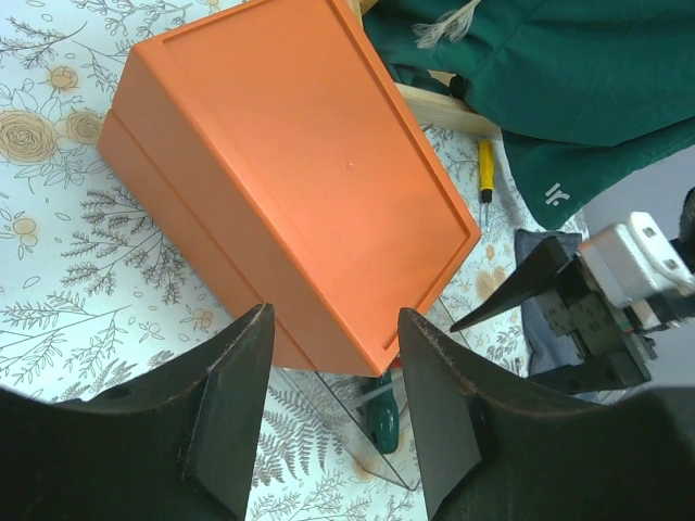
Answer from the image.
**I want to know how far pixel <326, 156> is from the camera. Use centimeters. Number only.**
27.4

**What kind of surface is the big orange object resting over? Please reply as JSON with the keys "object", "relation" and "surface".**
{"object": "orange box", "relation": "over", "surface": "white floral-patterned covering"}

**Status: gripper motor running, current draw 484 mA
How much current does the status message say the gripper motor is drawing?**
The gripper motor is drawing 484 mA.

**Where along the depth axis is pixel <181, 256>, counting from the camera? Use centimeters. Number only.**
35.3

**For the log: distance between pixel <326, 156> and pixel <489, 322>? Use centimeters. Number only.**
41.1

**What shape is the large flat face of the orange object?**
It is a rectangle with a slightly raised rim.

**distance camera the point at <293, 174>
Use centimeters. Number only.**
25.6

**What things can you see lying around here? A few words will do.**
Orange box, green cloth, yellow-and-black screwdriver, grey cloth, clear plastic container, floral table covering

